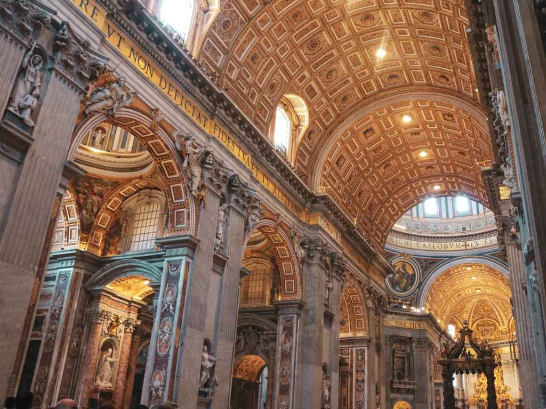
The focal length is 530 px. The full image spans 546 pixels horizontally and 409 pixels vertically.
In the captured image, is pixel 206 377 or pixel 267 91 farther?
pixel 267 91

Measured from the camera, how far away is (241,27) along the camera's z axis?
1457 centimetres

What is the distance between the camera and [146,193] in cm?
1550

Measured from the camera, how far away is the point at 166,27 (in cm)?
1221

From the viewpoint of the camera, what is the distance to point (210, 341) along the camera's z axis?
1229 cm

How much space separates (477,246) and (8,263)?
3376 cm

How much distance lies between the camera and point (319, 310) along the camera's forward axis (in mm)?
17141

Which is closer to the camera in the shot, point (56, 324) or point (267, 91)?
point (56, 324)

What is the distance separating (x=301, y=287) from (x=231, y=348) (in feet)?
15.4

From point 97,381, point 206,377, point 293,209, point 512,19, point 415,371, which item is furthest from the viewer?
point 415,371

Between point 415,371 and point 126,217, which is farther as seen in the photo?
point 415,371

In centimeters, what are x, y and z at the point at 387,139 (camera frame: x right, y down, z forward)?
(475, -270, 2180)

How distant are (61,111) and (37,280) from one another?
278cm

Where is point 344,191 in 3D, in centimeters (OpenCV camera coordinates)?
(297, -52, 2184)

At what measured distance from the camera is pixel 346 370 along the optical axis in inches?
848

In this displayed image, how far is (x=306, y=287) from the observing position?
56.5ft

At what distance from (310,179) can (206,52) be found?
23.0ft

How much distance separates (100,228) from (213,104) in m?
4.91

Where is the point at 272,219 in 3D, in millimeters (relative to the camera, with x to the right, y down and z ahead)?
(-24, 449, 16125)

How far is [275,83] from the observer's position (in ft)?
54.8

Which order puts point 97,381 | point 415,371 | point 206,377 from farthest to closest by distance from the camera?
point 415,371 > point 97,381 > point 206,377

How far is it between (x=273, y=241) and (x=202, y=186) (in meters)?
4.94

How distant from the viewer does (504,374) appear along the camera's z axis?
144ft
